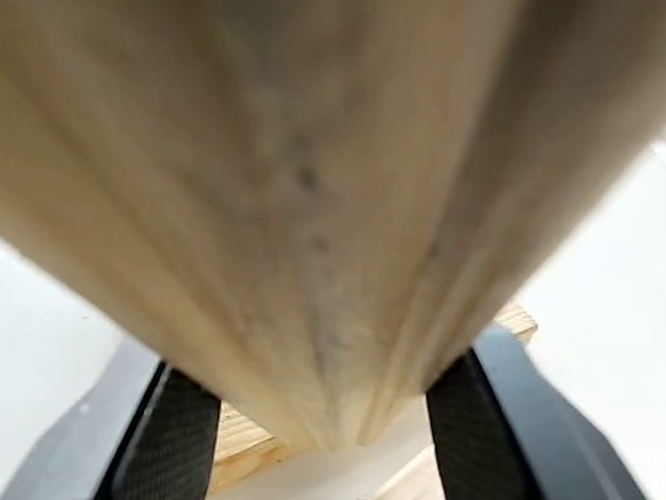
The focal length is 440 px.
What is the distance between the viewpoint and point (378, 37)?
4.8cm

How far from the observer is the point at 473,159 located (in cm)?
5.1

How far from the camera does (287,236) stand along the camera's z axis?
2.14 inches

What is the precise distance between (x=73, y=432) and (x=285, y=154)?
0.048 m

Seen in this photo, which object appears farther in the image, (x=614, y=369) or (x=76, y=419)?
(x=614, y=369)

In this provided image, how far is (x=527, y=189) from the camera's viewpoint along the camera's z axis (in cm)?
5.3

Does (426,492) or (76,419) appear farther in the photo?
(426,492)

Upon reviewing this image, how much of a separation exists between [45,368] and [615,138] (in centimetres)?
25.7

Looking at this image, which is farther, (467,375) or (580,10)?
(467,375)

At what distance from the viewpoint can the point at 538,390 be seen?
6.4 cm

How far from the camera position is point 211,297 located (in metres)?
0.060

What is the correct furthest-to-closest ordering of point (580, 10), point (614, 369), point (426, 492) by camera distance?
point (614, 369)
point (426, 492)
point (580, 10)

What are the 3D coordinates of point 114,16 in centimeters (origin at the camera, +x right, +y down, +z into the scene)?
(-2.3, -2.4, 4.8)

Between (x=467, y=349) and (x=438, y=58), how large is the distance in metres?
0.045

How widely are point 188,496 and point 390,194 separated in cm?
6.2

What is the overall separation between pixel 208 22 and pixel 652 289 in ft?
1.445

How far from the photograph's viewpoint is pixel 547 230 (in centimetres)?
5.8

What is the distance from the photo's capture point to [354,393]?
79 mm

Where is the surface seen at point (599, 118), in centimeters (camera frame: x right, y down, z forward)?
(3.0, -1.5, 5.0)

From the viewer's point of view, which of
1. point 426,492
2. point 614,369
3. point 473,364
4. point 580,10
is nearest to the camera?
point 580,10

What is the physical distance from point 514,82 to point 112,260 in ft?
0.167

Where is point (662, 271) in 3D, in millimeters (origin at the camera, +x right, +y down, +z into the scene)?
(301, 20, 400)

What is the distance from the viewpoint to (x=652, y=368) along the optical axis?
0.308 metres
